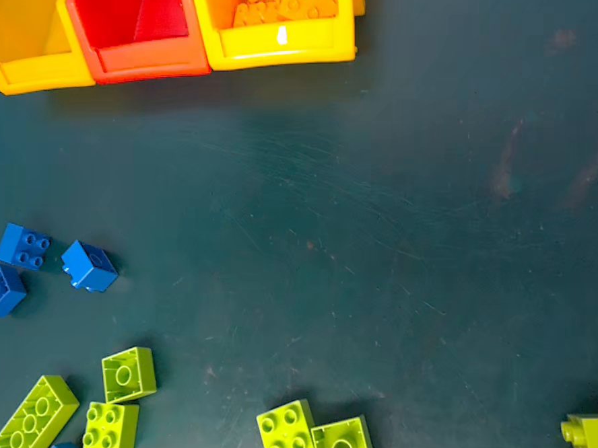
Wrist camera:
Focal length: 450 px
<question>Where along the depth axis is point (376, 272), counting from the camera?</question>
<answer>320 millimeters</answer>
<question>distance from camera to point (277, 248)?</question>
<answer>344 millimeters</answer>
<question>What distance separates point (203, 401) from the camera?</question>
<answer>326 millimeters</answer>
<question>Camera-to-point (524, 352) range?</question>
<answer>284 millimeters</answer>
<question>How far away from the viewer does point (195, 175) sit?</question>
<answer>382 millimeters</answer>
